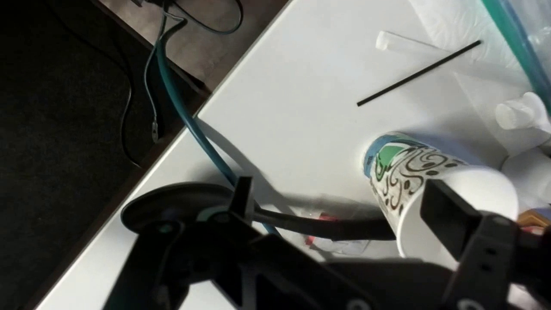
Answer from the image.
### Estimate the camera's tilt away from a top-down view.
25 deg.

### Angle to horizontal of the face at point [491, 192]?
8 deg.

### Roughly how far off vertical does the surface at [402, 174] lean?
7 deg.

